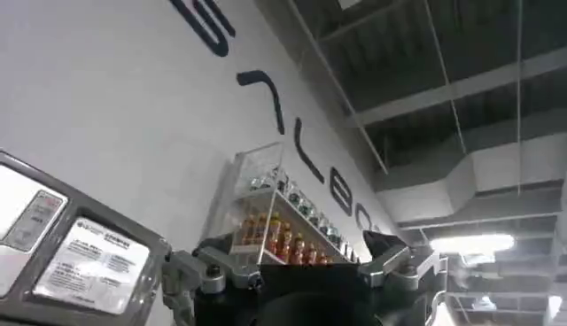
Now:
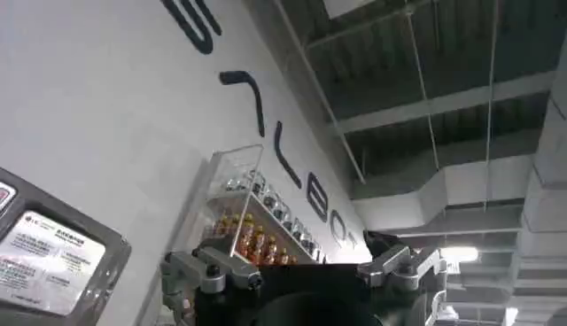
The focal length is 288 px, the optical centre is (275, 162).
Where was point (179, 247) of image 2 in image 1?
hidden
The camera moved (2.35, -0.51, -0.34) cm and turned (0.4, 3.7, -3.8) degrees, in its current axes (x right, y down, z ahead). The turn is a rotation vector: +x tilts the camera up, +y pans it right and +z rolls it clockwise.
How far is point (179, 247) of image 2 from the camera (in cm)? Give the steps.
Same point in image 1: hidden, so can't triangulate
Depth by eye ≈ 135.2 cm
